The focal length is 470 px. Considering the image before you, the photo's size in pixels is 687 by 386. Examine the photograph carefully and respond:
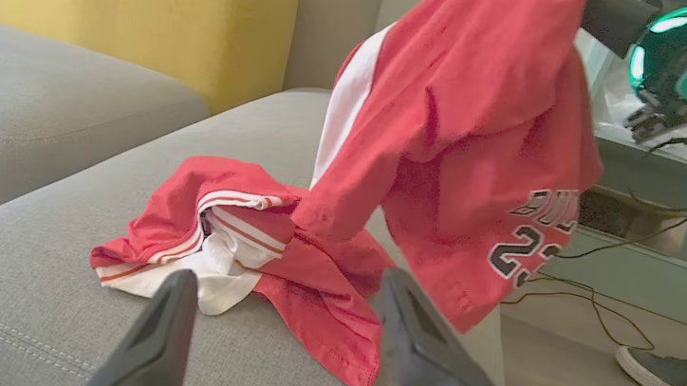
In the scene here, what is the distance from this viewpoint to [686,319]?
133.0 cm

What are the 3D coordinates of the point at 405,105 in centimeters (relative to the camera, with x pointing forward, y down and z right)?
(24.7, -4.4, 3.1)

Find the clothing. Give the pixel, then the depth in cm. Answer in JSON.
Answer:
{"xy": [474, 119], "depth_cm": 22.4}

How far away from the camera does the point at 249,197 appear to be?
13.38 inches

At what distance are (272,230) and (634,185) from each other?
4.176 feet

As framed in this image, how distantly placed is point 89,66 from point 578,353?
4.000 ft

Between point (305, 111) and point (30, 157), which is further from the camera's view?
point (305, 111)

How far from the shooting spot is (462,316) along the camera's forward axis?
0.842 ft

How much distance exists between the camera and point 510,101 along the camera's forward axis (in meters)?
0.22

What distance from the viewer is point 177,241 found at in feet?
1.26

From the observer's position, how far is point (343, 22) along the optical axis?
4.186ft

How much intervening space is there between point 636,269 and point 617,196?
0.21 metres

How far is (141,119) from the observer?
0.82 m

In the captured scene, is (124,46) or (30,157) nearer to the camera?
(30,157)

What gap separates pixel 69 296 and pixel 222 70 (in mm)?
799

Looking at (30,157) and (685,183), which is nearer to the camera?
(30,157)

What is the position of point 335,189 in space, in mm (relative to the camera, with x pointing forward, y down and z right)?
(256, -2, -5)

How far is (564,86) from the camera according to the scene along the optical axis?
23.1cm
